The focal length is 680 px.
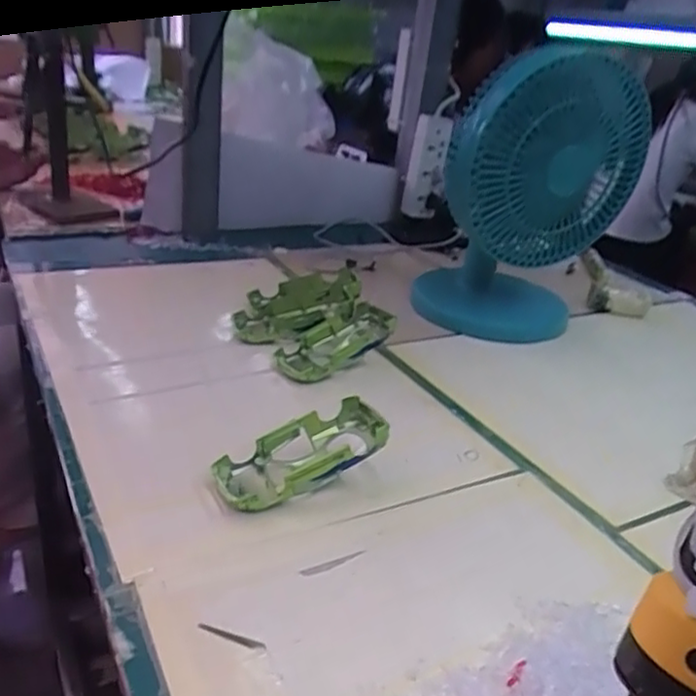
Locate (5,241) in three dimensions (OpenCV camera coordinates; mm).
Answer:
(-428, -133, 844)

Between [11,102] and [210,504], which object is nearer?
[210,504]

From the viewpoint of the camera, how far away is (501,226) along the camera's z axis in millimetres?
731

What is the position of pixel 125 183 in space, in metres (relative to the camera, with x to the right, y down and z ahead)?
(-0.354, -0.263, 1.077)

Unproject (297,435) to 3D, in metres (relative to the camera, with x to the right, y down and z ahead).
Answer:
(-0.039, 0.068, 0.524)

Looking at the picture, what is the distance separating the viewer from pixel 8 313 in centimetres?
105.9

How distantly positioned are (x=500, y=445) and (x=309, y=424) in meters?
0.175

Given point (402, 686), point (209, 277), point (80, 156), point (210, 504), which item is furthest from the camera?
point (80, 156)

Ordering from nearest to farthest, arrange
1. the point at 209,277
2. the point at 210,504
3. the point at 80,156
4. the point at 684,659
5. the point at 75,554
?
the point at 684,659
the point at 210,504
the point at 209,277
the point at 75,554
the point at 80,156

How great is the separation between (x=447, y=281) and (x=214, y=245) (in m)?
0.326

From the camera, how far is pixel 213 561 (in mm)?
432

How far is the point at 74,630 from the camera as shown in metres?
1.290

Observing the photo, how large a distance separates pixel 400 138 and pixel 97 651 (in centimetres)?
108.2

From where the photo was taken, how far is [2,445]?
1.051m

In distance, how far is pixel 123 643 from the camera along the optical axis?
0.370 metres

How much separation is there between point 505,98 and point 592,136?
12.0 centimetres

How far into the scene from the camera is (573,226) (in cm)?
76.1

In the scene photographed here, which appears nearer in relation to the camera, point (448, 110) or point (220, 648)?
point (220, 648)

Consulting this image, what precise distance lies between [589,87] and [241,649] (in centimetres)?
61.6

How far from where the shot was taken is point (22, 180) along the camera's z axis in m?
1.119

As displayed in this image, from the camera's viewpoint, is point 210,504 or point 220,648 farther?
point 210,504

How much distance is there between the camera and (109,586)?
15.68 inches

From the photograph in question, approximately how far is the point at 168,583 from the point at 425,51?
3.198ft
